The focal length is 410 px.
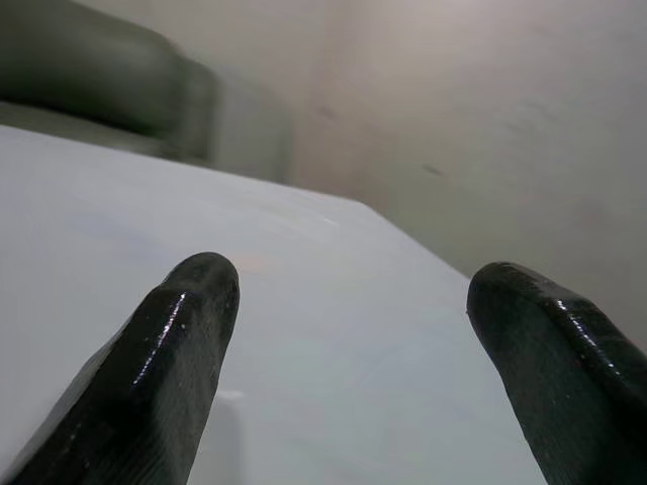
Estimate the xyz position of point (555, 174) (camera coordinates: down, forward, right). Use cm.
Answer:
(-14.2, 83.4, 46.1)

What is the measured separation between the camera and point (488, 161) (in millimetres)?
942

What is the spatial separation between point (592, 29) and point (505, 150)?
269mm

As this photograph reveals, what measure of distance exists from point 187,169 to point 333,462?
58.4cm

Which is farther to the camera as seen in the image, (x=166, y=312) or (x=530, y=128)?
(x=530, y=128)

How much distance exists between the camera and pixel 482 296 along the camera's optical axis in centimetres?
9.6

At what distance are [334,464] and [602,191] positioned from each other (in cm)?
80.9

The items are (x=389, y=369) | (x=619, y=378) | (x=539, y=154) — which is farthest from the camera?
(x=539, y=154)

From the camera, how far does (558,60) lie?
2.791 feet

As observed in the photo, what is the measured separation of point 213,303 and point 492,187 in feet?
3.090

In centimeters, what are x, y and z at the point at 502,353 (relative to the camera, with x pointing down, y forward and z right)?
(2.3, 8.8, 3.7)

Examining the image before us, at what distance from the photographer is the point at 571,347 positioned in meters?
0.066

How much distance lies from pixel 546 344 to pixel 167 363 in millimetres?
63

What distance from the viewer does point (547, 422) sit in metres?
0.073

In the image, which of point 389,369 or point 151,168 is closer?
point 389,369

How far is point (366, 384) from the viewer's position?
0.901ft

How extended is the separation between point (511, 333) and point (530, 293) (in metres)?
0.010

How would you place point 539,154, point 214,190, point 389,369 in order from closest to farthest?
point 389,369
point 214,190
point 539,154

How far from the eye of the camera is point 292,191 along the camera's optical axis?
30.20 inches

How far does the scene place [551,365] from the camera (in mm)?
71

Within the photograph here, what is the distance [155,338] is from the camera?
6.4cm

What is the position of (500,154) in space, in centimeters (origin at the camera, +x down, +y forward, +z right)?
(-20.2, 92.1, 38.8)

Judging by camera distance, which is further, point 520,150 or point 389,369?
point 520,150
